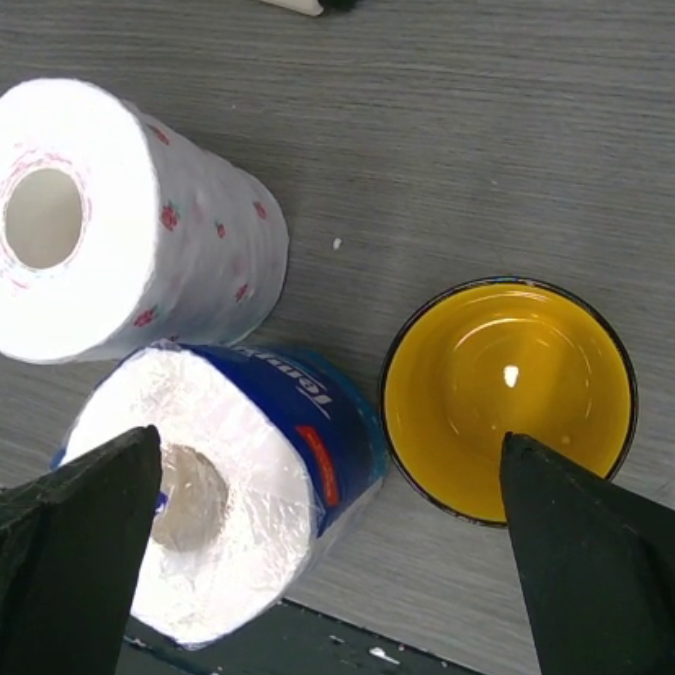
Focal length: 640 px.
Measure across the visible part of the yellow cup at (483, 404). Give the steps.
True size: about 8.6 cm
Edges: (389, 447), (620, 343)
Size in pixels = sqrt((620 - 389)^2 + (447 - 343)^2) = 253 px
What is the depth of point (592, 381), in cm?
27.1
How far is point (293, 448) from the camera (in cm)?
21.8
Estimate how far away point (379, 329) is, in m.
0.32
